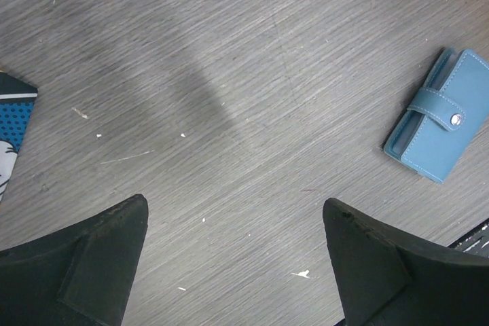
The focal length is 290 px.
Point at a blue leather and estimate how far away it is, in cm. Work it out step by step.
Location: (464, 87)
Edge pixels: (412, 169), (481, 58)
Apparent span = sqrt((481 - 412)**2 + (169 - 58)**2) = 131 px
True span ~ 10.5 cm
Distance from the camera = focal length * true span / apparent span = 290 * 10.5 / 131 = 23.2 cm
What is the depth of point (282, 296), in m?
0.30
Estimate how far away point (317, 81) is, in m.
0.23
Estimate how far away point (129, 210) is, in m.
0.12
